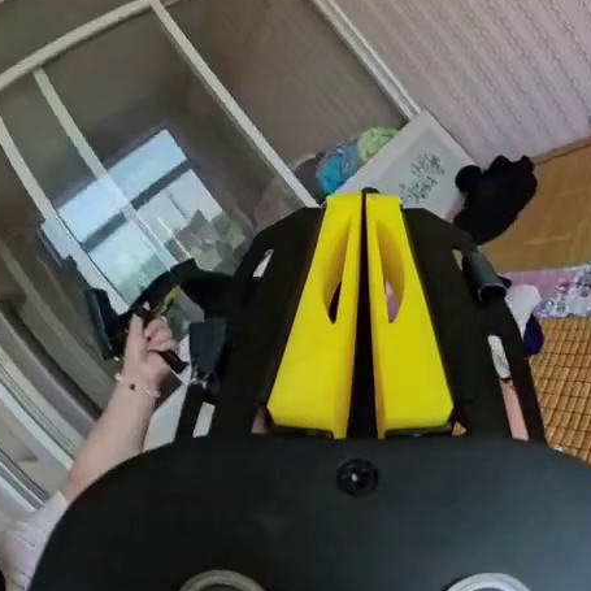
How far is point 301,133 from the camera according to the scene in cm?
176.0

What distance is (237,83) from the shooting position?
160.0cm

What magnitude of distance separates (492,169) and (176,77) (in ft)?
5.603

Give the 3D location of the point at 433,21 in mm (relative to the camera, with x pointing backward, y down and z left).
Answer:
(-1355, -1333, -660)

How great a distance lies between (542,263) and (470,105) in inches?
41.81

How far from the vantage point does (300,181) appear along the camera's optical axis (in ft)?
5.701

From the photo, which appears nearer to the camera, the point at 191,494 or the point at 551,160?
the point at 191,494

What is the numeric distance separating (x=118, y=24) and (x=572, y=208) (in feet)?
7.128

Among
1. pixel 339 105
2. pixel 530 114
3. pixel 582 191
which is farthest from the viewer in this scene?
pixel 339 105

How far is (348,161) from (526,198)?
96.6cm

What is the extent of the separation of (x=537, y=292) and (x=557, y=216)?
0.463 meters

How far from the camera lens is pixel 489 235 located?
1427mm

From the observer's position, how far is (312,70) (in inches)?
68.66

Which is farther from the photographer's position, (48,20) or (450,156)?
(450,156)

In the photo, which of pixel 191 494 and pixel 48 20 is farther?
pixel 48 20

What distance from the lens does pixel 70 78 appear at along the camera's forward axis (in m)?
1.276

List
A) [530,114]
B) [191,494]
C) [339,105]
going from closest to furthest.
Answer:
[191,494]
[530,114]
[339,105]

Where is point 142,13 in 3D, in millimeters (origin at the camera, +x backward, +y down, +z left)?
(-1346, -1279, 823)

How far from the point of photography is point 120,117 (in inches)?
55.10

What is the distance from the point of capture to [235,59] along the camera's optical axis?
1582mm

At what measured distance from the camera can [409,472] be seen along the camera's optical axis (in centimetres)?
5.2

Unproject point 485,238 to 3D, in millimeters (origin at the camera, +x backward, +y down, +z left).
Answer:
(-1438, -219, -824)

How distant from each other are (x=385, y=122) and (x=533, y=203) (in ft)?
3.309
